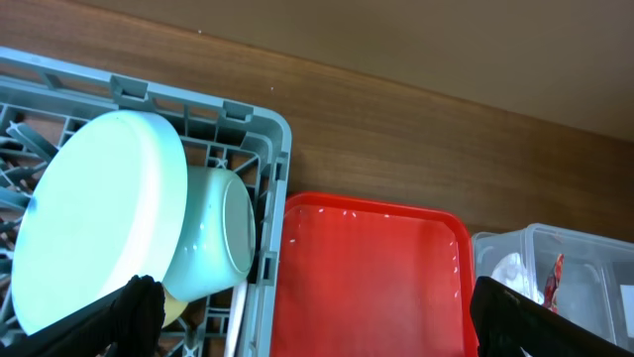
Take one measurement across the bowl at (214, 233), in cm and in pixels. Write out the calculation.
True span ≈ 10.5 cm
Edges: (202, 296), (230, 171)
Span in the image = √((230 − 202)² + (296 − 171)²) = 128 px
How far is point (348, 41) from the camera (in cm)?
43.2
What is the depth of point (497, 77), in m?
0.498
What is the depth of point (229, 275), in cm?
25.4
